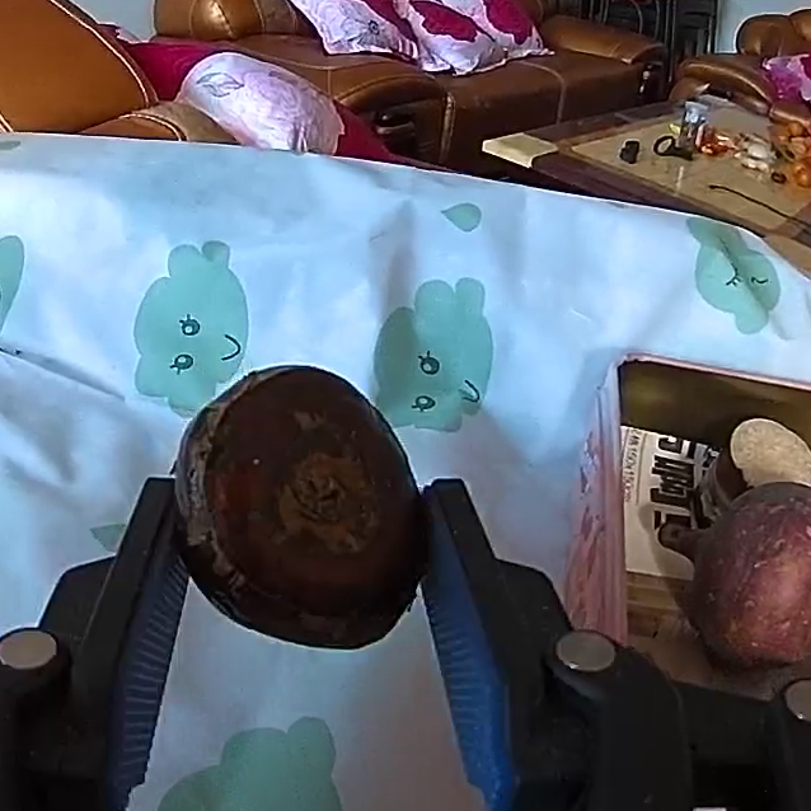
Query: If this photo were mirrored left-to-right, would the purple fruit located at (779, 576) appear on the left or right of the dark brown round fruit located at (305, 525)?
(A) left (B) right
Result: A
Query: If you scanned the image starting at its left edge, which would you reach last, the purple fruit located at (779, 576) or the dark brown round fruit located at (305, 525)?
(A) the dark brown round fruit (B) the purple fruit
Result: B
